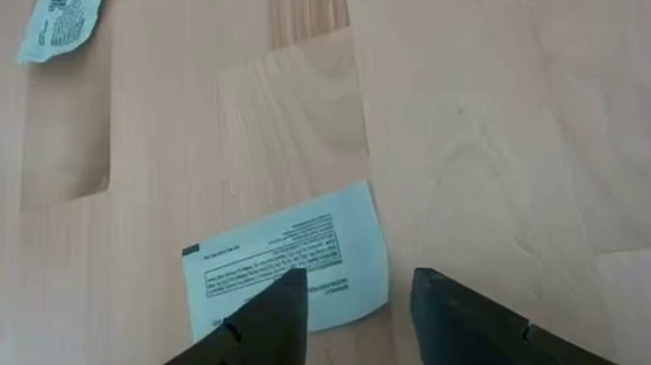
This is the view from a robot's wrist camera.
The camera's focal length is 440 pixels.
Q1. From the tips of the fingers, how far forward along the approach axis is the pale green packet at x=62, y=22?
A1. about 9.8 centimeters

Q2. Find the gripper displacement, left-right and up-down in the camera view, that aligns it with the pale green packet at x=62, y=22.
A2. left 11.5 centimeters / up 6.4 centimeters

